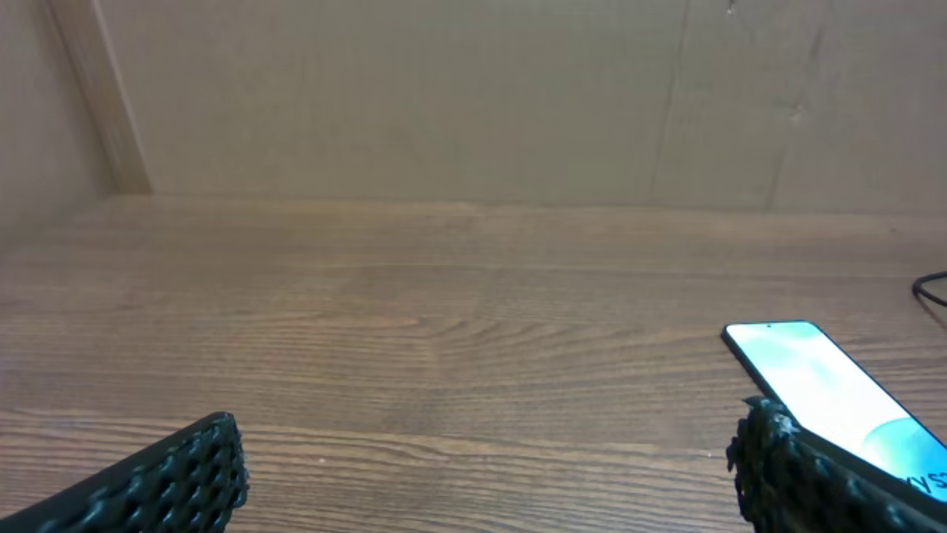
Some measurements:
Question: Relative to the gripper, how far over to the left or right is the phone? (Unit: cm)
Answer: right by 23.0 cm

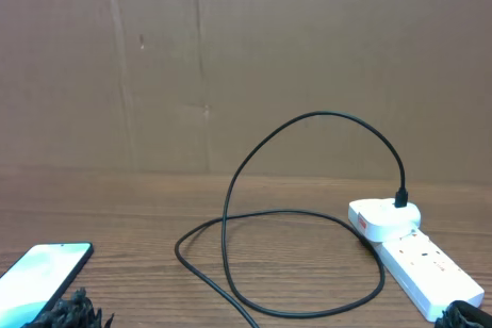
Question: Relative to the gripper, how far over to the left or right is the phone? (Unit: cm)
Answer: left by 25.7 cm

